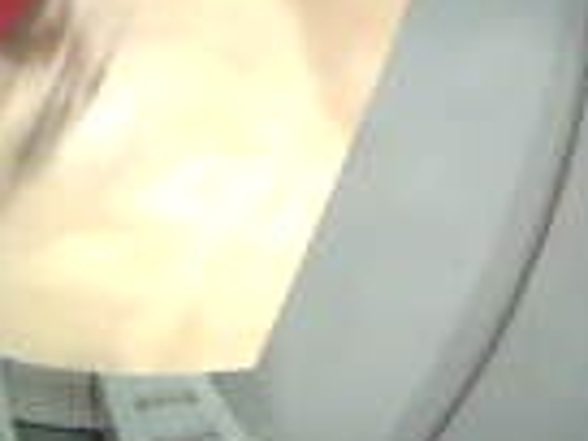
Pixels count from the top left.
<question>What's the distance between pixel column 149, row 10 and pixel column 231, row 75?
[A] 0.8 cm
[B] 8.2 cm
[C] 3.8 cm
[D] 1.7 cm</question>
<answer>[B]</answer>
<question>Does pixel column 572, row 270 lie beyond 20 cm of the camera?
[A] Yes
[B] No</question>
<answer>[A]</answer>
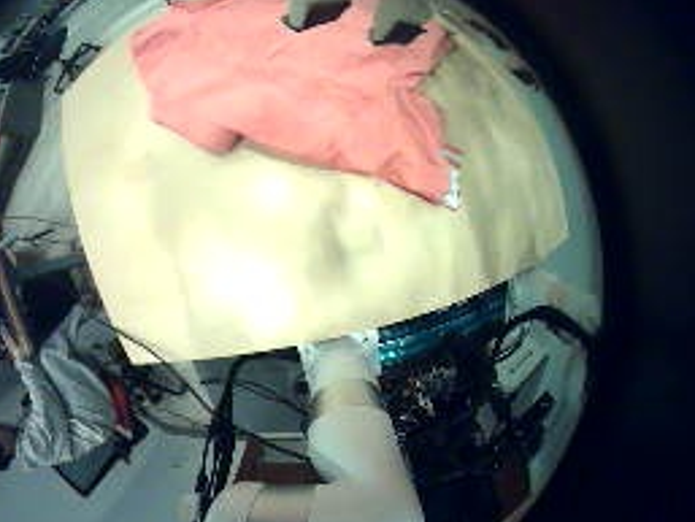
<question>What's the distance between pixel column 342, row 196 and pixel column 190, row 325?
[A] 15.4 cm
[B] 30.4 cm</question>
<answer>[B]</answer>
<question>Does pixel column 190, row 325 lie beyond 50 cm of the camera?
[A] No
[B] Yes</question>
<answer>[A]</answer>
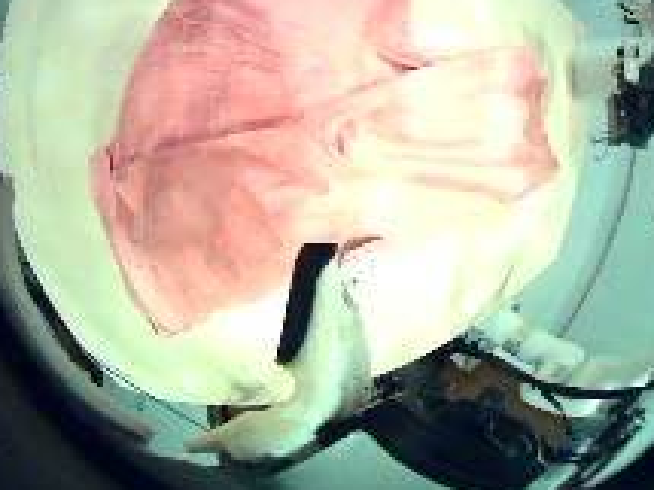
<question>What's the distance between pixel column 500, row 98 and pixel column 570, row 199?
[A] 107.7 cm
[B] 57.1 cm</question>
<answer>[B]</answer>
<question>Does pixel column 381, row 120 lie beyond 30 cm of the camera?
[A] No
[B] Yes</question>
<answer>[A]</answer>
